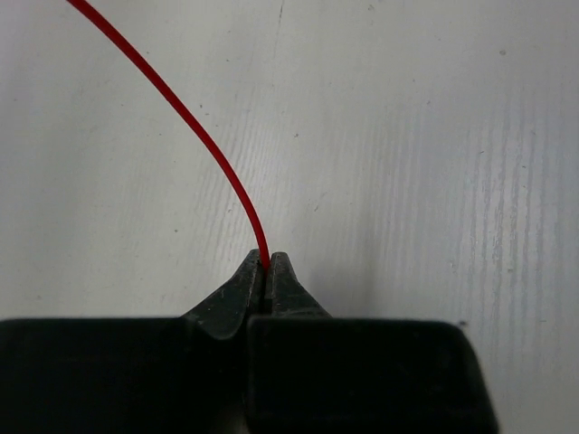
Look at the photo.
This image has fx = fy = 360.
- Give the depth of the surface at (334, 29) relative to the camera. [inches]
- Depth: 7.5 inches.
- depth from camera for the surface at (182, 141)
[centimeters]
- 21.3 centimeters from the camera.
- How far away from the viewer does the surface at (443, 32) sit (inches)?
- I'd estimate 6.8 inches.
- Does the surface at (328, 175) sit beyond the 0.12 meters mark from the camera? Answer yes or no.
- yes
